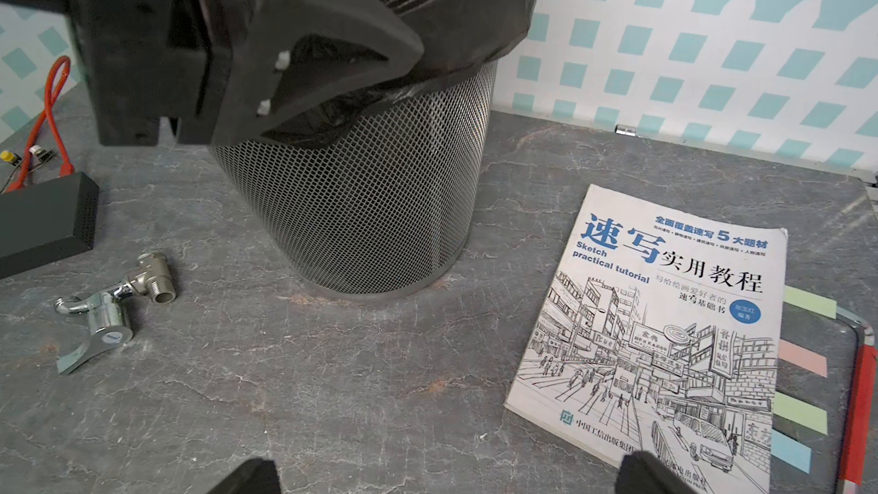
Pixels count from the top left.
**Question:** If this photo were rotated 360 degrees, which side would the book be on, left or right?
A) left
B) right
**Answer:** B)

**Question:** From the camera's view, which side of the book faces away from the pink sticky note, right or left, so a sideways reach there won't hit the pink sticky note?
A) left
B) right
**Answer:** A)

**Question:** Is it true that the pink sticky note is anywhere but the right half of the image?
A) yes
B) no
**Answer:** B)

